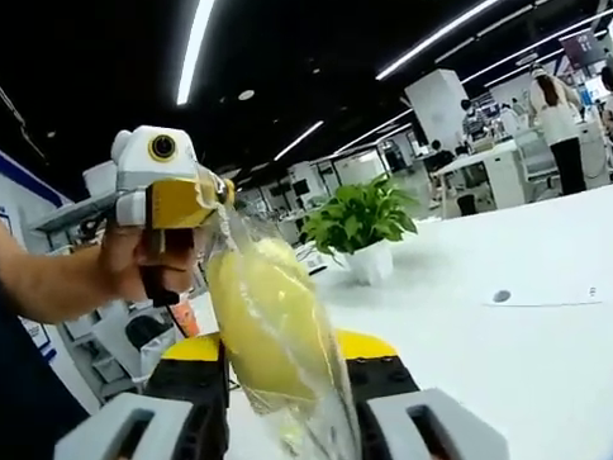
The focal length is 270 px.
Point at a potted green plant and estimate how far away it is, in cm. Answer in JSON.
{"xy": [366, 216], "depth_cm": 74.1}
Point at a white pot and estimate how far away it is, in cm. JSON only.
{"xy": [371, 262], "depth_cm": 76.1}
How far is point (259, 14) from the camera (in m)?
1.978
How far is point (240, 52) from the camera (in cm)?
246.9
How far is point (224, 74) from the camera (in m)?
2.769
